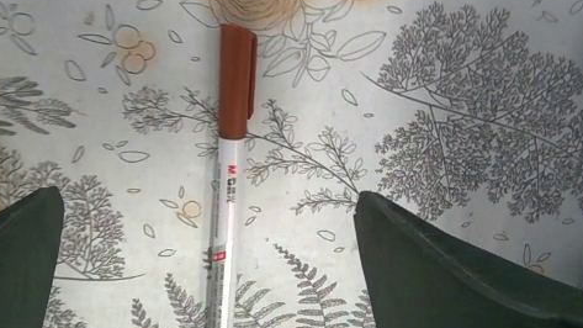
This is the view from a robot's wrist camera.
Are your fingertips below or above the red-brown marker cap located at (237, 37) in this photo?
below
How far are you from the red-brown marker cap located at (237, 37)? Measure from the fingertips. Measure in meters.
0.068 meters
